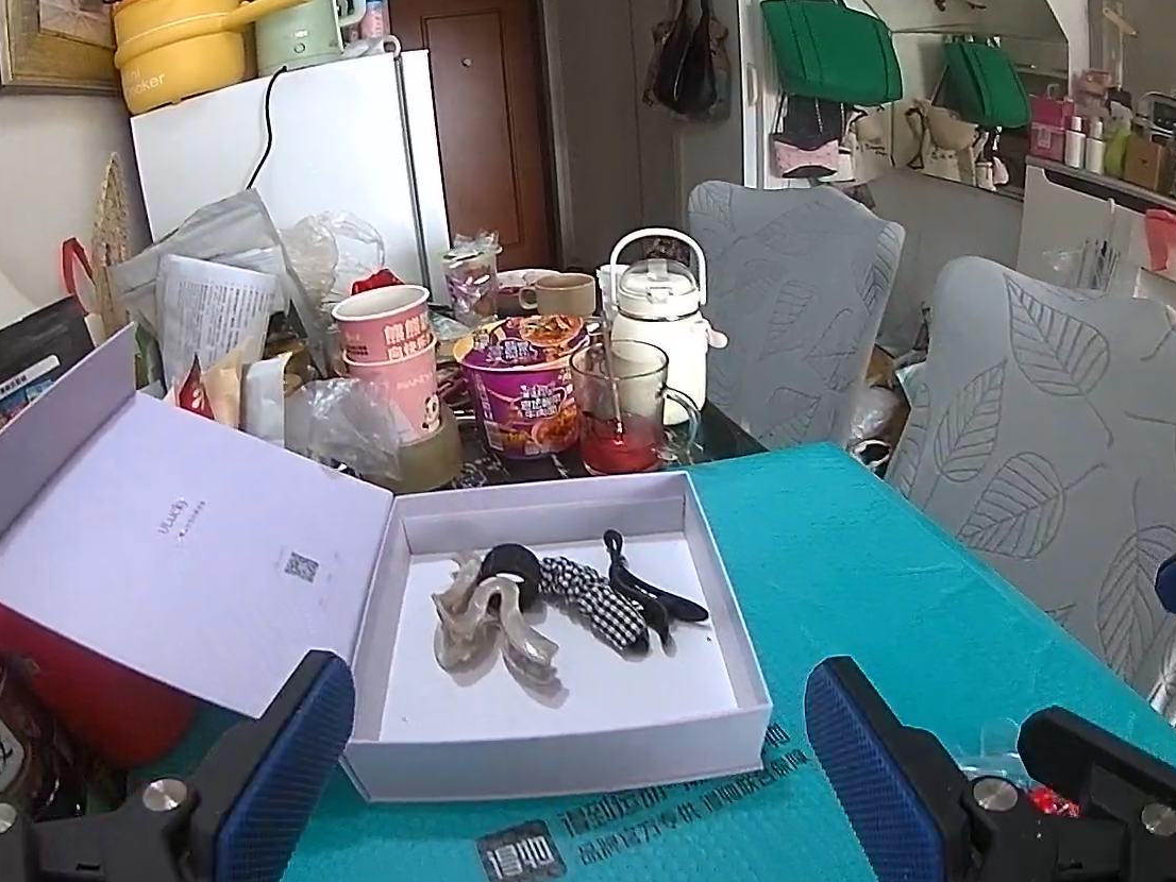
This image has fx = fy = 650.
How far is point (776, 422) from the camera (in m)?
0.85
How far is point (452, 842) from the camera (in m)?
0.30
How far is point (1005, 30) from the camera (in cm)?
164.4
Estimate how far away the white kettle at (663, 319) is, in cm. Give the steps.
Real size ≈ 8.9 cm
Opposite edges: (611, 334), (700, 310)
Size in pixels = √((700 − 611)² + (334 − 310)²) = 92 px
Distance = focal length × real size / size in pixels = 650 × 8.9 / 92 = 62.9 cm
